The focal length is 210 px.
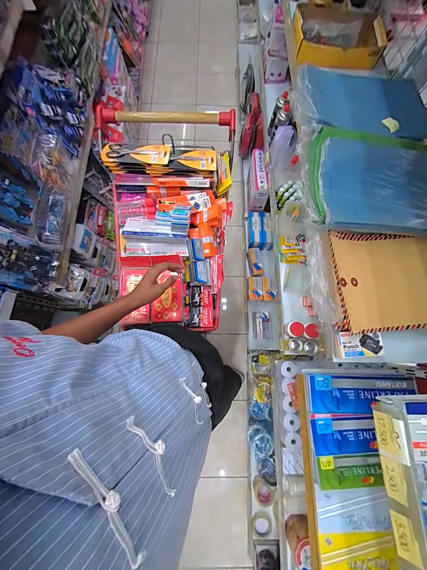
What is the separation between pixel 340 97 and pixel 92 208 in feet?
4.276

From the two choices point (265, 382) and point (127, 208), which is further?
point (265, 382)

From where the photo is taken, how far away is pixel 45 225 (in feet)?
2.469

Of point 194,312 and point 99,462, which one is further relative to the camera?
point 194,312

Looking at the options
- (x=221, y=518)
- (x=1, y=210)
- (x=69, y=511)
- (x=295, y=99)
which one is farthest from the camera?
(x=221, y=518)

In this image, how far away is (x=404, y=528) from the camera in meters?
0.296

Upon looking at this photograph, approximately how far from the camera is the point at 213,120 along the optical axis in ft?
2.174

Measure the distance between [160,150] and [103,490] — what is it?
0.740 metres

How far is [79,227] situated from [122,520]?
1.135m

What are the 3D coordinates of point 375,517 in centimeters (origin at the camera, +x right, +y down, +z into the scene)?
(42.6, 60.9, 55.6)

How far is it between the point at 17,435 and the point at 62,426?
31mm

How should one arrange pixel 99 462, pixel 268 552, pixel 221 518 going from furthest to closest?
1. pixel 221 518
2. pixel 268 552
3. pixel 99 462

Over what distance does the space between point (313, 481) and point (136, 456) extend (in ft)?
2.087

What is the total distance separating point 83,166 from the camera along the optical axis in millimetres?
1059

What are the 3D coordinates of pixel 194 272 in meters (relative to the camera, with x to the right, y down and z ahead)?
(-0.059, -0.039, 0.670)

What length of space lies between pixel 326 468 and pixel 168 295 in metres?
0.653

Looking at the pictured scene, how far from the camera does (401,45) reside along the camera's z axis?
30.17 inches

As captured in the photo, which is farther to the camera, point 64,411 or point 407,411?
point 407,411

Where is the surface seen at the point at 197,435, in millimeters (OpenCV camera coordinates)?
(-26, 247, 348)

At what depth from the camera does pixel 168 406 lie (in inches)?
11.74

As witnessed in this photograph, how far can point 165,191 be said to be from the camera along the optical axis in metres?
0.669

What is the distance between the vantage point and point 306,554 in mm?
713

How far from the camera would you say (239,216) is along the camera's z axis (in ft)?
5.683
